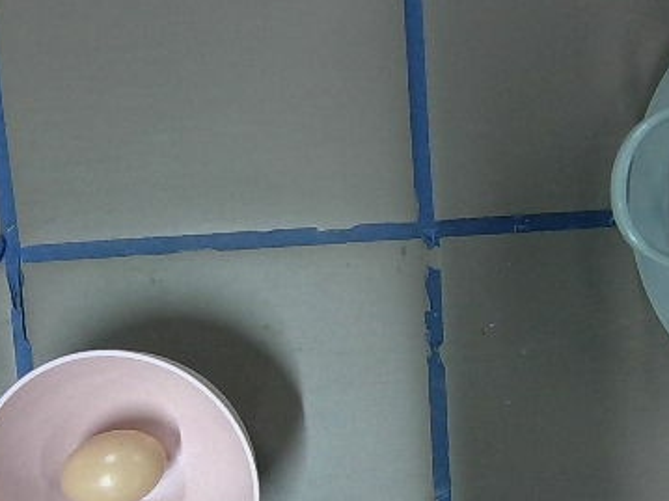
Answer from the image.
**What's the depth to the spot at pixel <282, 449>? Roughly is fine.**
~50 cm.

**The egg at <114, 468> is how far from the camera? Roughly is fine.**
~47 cm.

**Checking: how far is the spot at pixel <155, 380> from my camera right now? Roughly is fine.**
~49 cm.

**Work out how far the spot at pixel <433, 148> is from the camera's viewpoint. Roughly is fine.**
~49 cm.

